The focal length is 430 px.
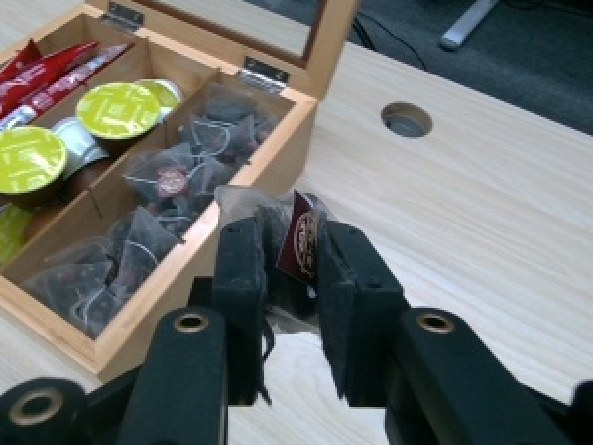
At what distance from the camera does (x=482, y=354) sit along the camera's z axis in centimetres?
6.6

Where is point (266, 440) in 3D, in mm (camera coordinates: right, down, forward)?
(-18, 127, 250)

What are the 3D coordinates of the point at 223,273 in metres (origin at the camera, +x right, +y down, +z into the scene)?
(-0.014, 0.010, 0.080)

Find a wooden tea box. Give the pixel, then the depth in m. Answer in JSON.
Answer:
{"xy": [129, 332], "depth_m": 0.201}

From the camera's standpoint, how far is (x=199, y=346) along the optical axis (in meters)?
0.064

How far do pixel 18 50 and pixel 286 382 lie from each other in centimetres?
31.3

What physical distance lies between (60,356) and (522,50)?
188.8 cm

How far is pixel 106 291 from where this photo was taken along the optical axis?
238 millimetres

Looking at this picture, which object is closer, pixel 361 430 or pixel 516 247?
pixel 361 430

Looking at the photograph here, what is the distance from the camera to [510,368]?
297 millimetres

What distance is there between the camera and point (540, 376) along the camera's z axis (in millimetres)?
297

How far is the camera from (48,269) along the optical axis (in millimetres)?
238

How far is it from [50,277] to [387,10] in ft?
6.025

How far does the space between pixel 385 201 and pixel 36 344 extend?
279 mm

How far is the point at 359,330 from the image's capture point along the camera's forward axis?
78mm

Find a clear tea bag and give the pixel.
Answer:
[294,227]

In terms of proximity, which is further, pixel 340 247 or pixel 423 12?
pixel 423 12

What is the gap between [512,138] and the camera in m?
0.431

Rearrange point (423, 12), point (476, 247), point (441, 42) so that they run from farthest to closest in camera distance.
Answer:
point (423, 12), point (441, 42), point (476, 247)
